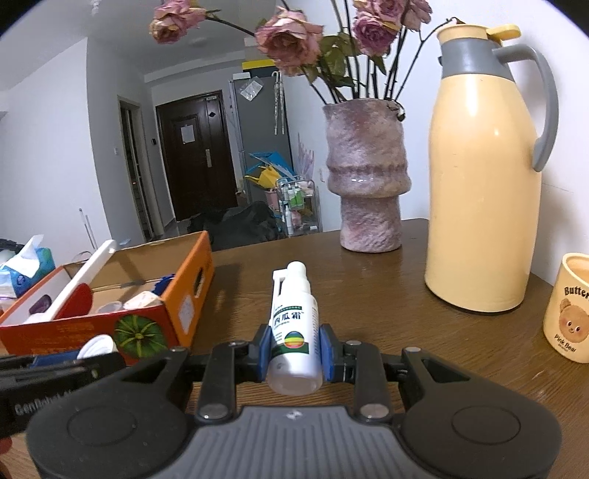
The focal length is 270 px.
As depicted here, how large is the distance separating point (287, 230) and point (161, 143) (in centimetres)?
335.9

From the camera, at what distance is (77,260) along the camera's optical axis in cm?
222.2

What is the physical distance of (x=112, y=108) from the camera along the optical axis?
7.411 ft

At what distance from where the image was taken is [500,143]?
0.578ft

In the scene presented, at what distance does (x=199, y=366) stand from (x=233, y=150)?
4.603 metres

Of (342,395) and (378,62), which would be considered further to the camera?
(378,62)

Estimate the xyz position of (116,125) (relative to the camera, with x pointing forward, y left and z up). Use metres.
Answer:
(2.406, 2.107, 1.649)

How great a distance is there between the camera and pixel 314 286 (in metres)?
0.354

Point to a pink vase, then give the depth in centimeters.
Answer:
(366, 177), 36.4 centimeters

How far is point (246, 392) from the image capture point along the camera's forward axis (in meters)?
0.202

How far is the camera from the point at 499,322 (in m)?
0.224

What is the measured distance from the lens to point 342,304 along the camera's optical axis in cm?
30.7

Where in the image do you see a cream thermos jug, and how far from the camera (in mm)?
(485, 177), 197 mm

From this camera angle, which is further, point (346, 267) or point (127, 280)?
point (127, 280)

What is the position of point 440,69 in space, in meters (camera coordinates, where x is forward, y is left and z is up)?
(0.425, -0.321, 0.435)

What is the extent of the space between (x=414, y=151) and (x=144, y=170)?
3794mm

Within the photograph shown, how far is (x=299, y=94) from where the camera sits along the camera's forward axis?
179.9 cm

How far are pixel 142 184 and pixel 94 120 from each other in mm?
1470

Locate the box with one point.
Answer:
(110, 324)

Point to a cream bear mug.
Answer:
(568, 313)

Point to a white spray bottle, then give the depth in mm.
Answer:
[294, 324], 134 mm

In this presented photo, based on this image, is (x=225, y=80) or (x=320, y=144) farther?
(x=225, y=80)
